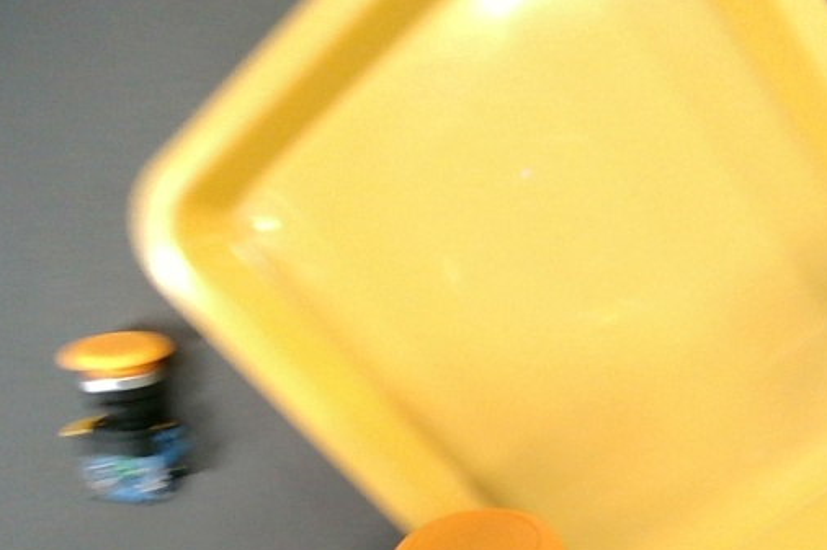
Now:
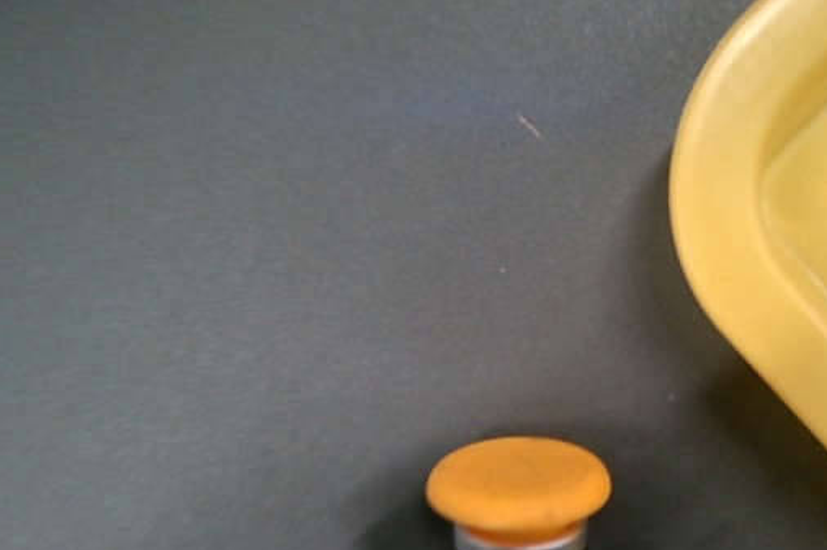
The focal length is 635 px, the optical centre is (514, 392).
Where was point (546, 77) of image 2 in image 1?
[120, 157]
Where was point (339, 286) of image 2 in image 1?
[30, 249]
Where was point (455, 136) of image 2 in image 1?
[79, 181]
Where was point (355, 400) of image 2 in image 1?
[46, 307]
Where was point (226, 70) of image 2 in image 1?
out of view
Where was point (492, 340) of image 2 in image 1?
[110, 283]
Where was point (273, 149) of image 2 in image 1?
out of view
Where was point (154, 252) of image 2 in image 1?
out of view
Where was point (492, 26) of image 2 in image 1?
[91, 129]
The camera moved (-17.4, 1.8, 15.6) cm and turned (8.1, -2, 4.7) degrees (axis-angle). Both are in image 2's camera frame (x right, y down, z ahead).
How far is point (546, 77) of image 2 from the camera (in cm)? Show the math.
Same point in image 1: (120, 157)
Lens distortion: small
With the camera's turn undone = (120, 157) rotated by (-8.1, 2, -4.7) degrees = (150, 288)
Shift in x = 150 - 546 = -396 px
Pixels from centre = 150 - 514 = -364 px
Depth = (focal length * move right - pixels from centre * move ahead) / shift = (635 * (-17.4) - (-364) * 15.6) / (-396) = (-11049 - (-5678.4)) / (-396) = -5370.6 / (-396) = 13.6 cm
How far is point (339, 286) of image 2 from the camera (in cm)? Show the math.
Same point in image 1: (30, 249)
Lens distortion: small
With the camera's turn undone = (30, 249) rotated by (-8.1, 2, -4.7) degrees = (66, 381)
Shift in x = 66 - 339 = -273 px
Pixels from centre = 66 - 514 = -448 px
Depth = (focal length * move right - pixels from centre * move ahead) / shift = (635 * (-17.4) - (-448) * 15.6) / (-273) = (-11049 - (-6988.8)) / (-273) = -4060.2 / (-273) = 14.9 cm
